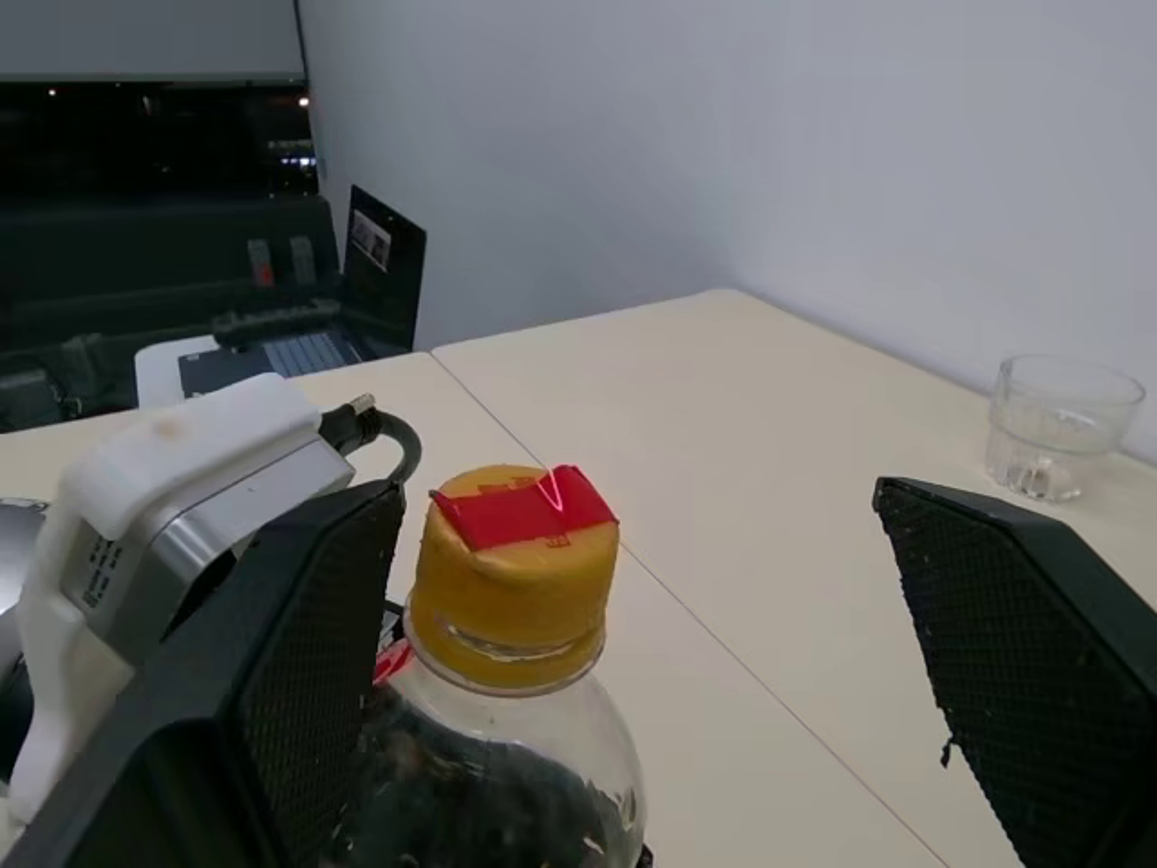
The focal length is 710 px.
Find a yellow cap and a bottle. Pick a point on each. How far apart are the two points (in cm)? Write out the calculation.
Yellow cap: pixel (508, 615), depth: about 9.0 cm
Bottle: pixel (496, 751), depth: about 10.3 cm
Gap across the image: about 2.4 cm
Depth gap = 10.3 - 9.0 = 1.3 cm
Straight-line distance = sqrt(gap across the image^2 + depth gap^2) = sqrt(2.4^2 + 1.3^2) = 2.7 cm
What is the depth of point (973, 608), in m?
0.080
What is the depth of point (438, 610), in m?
0.095
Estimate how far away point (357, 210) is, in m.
0.887
